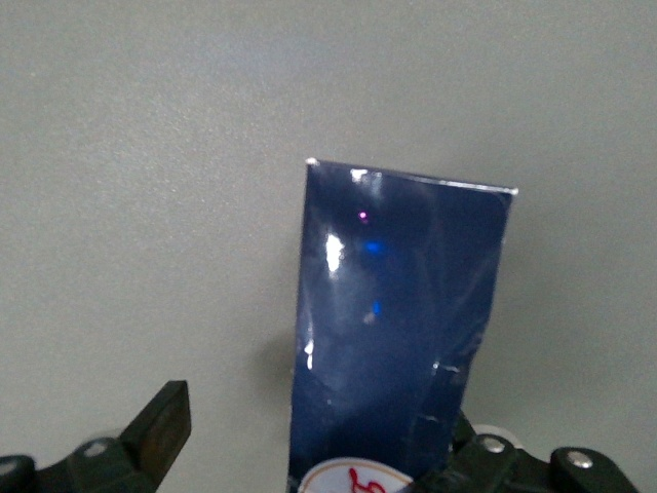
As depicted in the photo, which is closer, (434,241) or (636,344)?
(434,241)

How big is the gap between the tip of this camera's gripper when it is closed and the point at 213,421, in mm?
106

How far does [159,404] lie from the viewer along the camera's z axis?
5.13 inches

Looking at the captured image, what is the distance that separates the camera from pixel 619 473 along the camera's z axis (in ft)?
0.29

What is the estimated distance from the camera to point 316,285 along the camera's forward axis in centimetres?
8.9

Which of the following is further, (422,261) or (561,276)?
(561,276)

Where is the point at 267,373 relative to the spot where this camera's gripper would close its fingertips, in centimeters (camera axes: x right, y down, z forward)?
(-2.6, 1.9, 7.1)

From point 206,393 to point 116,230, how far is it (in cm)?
10.7

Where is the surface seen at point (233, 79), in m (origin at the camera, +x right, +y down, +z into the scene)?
(-0.052, -0.091, 0.210)

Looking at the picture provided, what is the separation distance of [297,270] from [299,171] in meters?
0.06

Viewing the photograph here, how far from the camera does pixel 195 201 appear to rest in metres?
0.22

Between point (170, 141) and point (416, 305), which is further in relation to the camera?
point (170, 141)

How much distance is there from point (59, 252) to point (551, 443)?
31.1 cm

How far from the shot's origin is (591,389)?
238 mm

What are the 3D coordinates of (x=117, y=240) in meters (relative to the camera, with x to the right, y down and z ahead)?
(-0.118, -0.006, 0.219)

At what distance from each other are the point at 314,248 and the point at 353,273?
0.01m

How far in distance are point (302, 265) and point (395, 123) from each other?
15.0cm

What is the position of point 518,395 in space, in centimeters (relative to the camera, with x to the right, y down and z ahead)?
(11.3, 8.7, 23.9)

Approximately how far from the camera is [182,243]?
22.1 cm

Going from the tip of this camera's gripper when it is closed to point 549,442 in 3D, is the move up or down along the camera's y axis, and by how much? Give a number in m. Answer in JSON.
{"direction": "down", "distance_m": 0.065}

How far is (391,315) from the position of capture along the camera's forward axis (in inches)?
3.42

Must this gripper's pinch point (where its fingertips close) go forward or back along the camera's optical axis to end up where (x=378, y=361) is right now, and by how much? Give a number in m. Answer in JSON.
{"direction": "back", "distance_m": 0.074}

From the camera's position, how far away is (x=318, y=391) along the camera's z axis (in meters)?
0.09

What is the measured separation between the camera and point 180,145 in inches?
8.39

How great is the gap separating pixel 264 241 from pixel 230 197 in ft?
0.10
